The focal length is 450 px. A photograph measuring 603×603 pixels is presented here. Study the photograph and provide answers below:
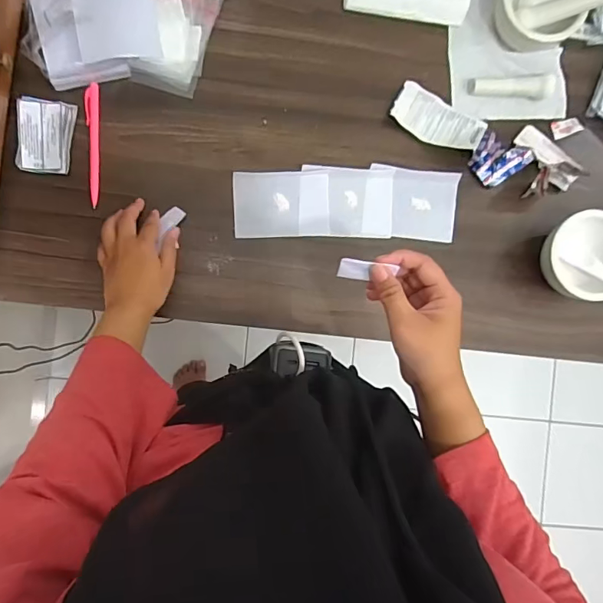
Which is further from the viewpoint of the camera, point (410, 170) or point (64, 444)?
point (410, 170)

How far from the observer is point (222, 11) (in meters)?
0.546

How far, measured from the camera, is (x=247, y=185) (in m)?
0.525

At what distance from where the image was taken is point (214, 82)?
0.538m

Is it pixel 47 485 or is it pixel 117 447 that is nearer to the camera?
pixel 47 485

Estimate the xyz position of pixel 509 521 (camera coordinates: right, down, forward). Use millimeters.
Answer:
(145, 156, 321)

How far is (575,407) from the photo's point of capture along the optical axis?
5.057ft

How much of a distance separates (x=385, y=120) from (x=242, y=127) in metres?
0.167

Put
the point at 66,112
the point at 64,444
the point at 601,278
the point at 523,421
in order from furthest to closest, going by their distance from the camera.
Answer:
the point at 523,421
the point at 601,278
the point at 66,112
the point at 64,444

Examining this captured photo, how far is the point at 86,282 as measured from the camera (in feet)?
1.596

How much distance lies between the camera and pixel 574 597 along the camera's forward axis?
1.029ft

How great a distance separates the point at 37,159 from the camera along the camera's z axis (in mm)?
481

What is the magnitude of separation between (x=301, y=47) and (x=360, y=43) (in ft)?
0.230

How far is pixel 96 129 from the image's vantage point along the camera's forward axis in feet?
1.647

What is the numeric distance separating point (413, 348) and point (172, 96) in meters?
0.397

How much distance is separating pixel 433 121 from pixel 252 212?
24.1 cm

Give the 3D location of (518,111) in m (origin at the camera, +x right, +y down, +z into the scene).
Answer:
(0.252, -0.221, 0.587)

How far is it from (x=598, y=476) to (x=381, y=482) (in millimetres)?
1581

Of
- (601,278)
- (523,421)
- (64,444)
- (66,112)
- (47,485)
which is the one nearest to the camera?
(47,485)

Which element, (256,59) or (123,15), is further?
(256,59)

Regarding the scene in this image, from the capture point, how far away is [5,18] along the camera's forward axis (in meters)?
0.443

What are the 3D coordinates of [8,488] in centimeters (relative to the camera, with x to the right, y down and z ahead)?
(-18.9, 12.0, 26.3)

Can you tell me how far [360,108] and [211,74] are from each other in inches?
7.00
